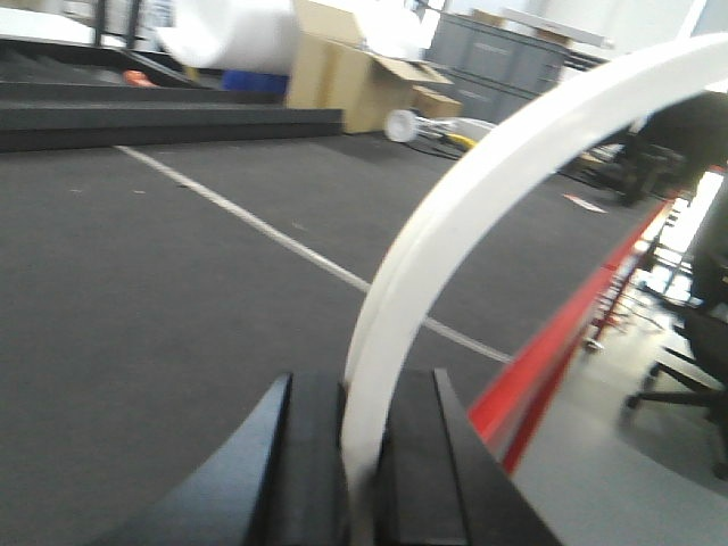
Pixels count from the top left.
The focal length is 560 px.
Say whether pixel (597, 424) sits closer to the lens than the curved PVC pipe near (478, 183) does. Answer in JSON.
Answer:
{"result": false}
Please report how much more distance separates the camera from pixel (340, 261) than from pixel (316, 437). Report lengths in m. No need to be exact. Answer in JSON.
Answer:
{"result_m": 0.80}
How far back from the lens is pixel (600, 444)? Report lengths in m. No need to be exact. Answer in JSON.
Answer:
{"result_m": 2.68}
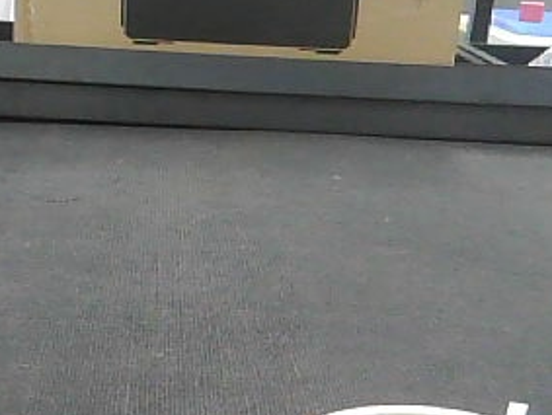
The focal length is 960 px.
Say whether pixel (8, 299) sits closer to the lens than pixel (315, 75) does. Answer in JSON.
Answer:
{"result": true}
Please report how much more distance separates the camera from pixel (326, 75) than from pixel (529, 244). Report lengths in m. No need to be exact. Answer in JSON.
Answer:
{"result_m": 0.26}
How far back from the lens is pixel (535, 139)? Report lengths in m. No need to be exact. Answer in JSON.
Answer:
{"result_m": 1.04}
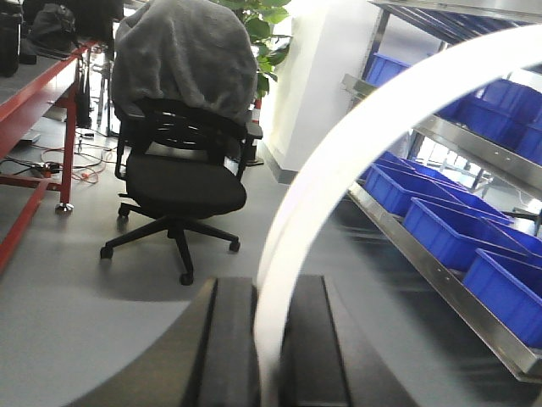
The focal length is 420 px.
Say whether the metal shelf near (423, 253) sits closer to the lens than the PVC pipe near (365, 144) does. Answer in JSON.
Answer:
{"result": false}
Please report how much more distance separates the camera from pixel (281, 76) than from pixel (412, 209). Report lengths in m. No need to be exact. Answer in JSON.
Answer:
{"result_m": 1.19}
How far back from the lens is pixel (171, 224)? Report lengths in m. No need to be exact. Answer in JSON.
Answer:
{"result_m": 1.92}
